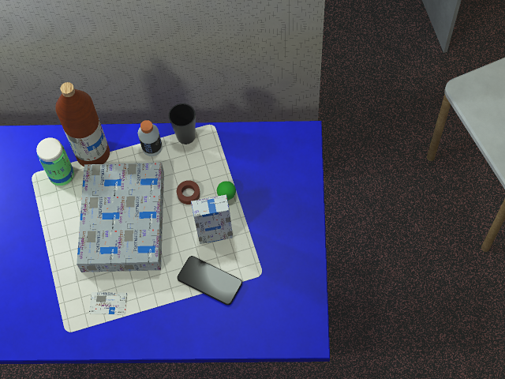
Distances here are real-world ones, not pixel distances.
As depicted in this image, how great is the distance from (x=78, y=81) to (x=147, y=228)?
666mm

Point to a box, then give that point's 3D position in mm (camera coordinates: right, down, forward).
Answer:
[212, 219], at (-92, 68, 2143)

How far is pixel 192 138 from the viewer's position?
7.763 feet

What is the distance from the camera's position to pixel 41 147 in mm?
2230

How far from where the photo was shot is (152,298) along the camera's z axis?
2.203 meters

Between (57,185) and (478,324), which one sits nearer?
(57,185)

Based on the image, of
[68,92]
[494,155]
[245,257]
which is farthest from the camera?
[494,155]

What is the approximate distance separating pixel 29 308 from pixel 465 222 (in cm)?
159.5

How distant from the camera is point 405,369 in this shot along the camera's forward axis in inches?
116.27

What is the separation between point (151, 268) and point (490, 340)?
4.262 feet

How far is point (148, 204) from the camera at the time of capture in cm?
225.1

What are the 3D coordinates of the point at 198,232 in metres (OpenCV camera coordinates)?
(-0.128, 0.102, 2.195)

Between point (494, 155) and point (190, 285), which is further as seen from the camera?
point (494, 155)

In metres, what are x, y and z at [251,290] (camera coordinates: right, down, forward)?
(-0.003, 0.241, 2.203)

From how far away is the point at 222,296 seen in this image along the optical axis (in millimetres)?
2190

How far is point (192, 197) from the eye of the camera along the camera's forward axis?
2294 millimetres

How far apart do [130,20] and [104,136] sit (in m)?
0.332

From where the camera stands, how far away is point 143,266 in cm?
220.8
